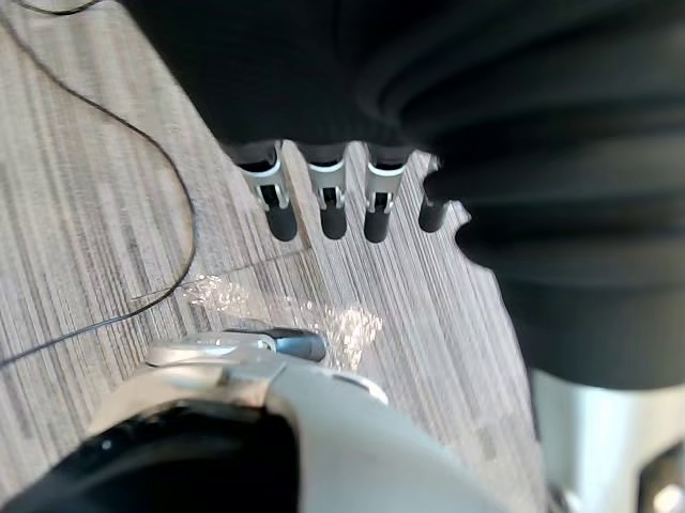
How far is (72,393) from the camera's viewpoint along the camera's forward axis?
490 millimetres

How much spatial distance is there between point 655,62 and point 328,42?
0.051 meters

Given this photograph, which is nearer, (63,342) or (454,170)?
(454,170)

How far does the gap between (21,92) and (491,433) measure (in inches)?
38.16

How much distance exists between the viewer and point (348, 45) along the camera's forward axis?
0.059 m

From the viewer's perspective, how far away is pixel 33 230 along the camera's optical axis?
1.601ft

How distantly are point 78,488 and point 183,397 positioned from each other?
0.129 feet

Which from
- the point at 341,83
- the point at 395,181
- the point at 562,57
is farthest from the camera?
the point at 395,181

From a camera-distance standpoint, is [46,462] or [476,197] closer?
[476,197]

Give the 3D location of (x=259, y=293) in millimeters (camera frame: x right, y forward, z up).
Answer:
(-155, 545, -45)

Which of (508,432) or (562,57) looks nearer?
(562,57)

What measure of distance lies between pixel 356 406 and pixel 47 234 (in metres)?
0.607

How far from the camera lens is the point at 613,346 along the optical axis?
61 millimetres

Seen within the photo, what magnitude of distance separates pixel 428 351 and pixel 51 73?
0.770m

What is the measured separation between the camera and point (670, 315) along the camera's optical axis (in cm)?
5.6

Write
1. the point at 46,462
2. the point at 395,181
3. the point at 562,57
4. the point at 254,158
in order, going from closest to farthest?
the point at 562,57 < the point at 254,158 < the point at 395,181 < the point at 46,462

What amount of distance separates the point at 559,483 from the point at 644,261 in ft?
0.196

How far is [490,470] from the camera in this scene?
23.36 inches

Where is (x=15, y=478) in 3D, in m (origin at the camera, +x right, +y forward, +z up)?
(-0.506, 0.474, -0.319)

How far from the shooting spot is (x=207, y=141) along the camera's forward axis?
535 mm

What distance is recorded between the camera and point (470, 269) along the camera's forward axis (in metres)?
0.608

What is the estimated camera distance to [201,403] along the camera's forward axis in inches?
4.77

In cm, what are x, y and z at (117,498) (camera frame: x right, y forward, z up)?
(-6.6, 9.1, -6.5)
